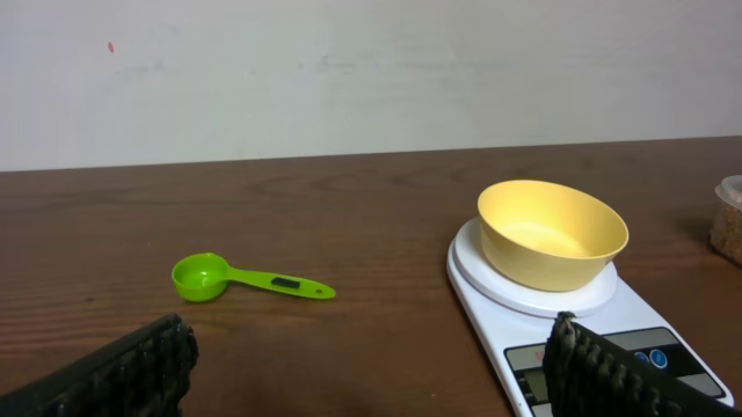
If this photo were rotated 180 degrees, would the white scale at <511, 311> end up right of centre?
No

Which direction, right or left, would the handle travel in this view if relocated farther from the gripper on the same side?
Left

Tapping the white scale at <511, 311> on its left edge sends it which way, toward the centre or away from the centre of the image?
Away from the centre

